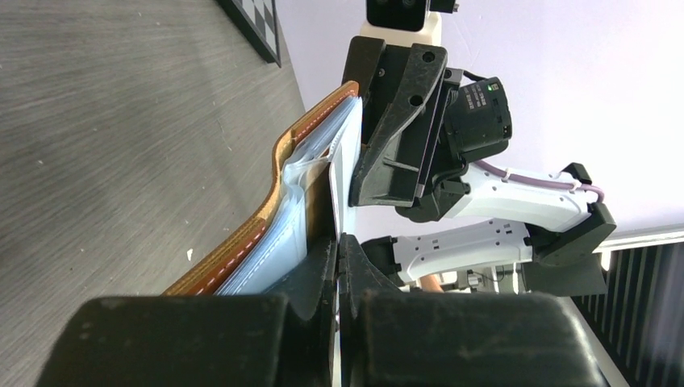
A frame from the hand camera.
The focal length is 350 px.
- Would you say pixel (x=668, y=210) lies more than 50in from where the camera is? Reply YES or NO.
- NO
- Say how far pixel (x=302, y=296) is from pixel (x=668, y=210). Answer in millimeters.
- around 1061mm
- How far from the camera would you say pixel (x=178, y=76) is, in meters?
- around 0.321m
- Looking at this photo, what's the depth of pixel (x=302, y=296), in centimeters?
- around 7.8cm
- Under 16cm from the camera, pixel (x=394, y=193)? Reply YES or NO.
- NO
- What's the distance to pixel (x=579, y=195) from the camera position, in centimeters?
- around 41.2cm
